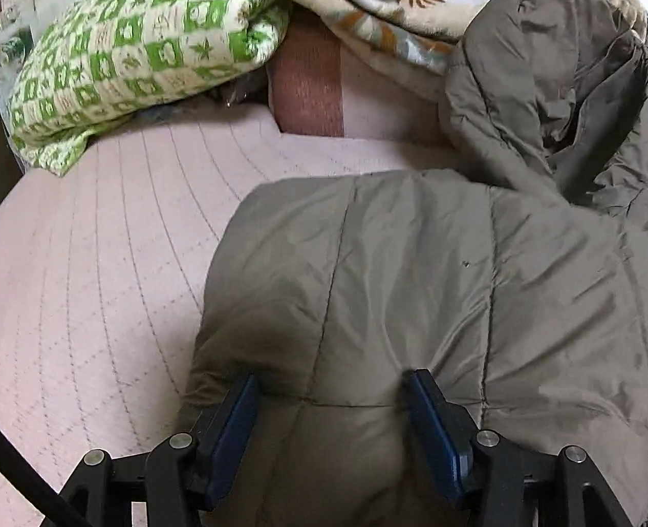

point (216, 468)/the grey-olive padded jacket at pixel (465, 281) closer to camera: Point (216, 468)
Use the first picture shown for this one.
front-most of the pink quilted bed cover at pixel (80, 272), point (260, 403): Point (260, 403)
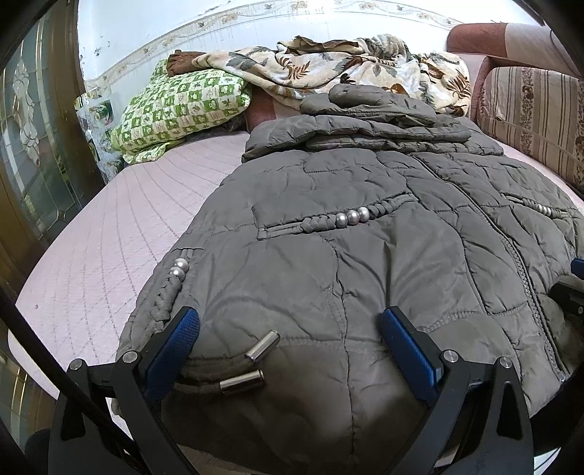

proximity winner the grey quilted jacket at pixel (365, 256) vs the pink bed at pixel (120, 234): The grey quilted jacket
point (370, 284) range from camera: 11.9 centimeters
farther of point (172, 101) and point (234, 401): Point (172, 101)
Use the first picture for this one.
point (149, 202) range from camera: 26.3 centimeters
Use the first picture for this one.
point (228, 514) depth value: 8.1 centimeters
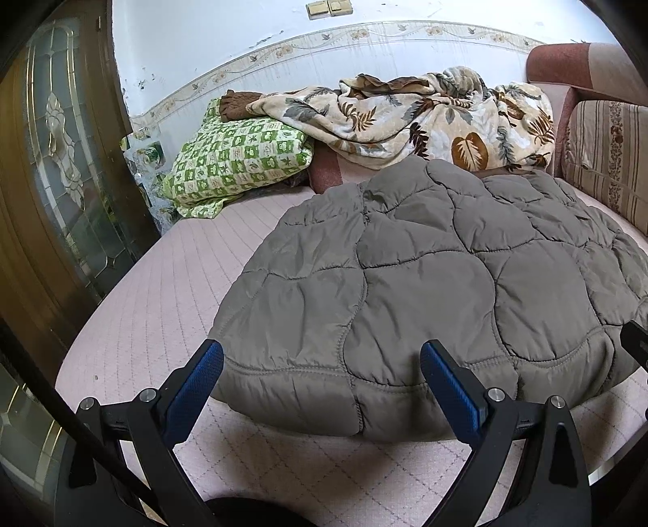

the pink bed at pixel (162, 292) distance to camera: 42.3 centimeters
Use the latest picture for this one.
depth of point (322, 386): 13.3 centimeters
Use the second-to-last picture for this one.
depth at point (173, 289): 12.4 centimeters
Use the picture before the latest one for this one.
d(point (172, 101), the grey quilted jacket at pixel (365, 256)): 69.9 centimeters
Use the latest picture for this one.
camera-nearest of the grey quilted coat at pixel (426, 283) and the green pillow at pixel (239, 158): The grey quilted coat
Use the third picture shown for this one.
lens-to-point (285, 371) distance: 14.4 centimeters
